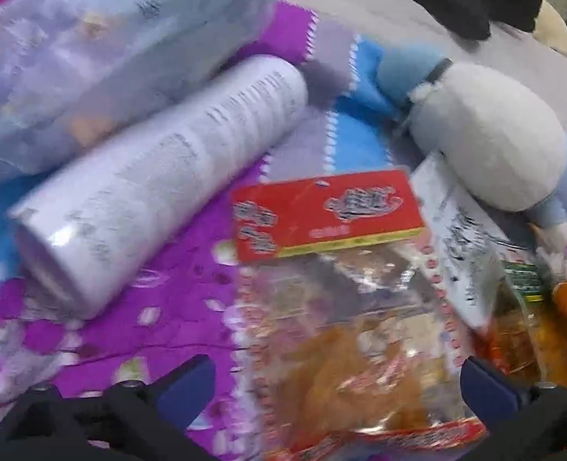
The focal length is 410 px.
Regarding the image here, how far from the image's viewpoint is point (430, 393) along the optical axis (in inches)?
6.46

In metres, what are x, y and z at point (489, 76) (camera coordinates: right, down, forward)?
(0.154, -0.124, 0.271)

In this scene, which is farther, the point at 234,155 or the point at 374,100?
the point at 374,100

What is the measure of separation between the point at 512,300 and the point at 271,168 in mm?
184

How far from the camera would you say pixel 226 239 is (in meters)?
0.22

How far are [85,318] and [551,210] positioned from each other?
342 mm

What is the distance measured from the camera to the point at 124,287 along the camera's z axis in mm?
185

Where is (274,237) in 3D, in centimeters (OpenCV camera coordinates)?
(-0.5, 0.4, 21.7)

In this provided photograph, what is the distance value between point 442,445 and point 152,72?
204 mm

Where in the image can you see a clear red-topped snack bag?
(340, 305)

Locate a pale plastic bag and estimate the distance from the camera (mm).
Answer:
[86,61], 185 mm

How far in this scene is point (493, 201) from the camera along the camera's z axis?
0.944 feet

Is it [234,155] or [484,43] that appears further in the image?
[484,43]

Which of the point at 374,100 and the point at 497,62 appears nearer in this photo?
the point at 374,100

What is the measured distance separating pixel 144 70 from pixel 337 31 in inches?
8.82

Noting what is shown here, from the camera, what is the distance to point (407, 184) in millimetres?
228

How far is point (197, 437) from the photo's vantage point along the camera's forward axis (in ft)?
0.49

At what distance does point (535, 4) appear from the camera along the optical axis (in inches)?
22.76

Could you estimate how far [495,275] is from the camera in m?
0.25

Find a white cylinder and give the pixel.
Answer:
[161, 169]
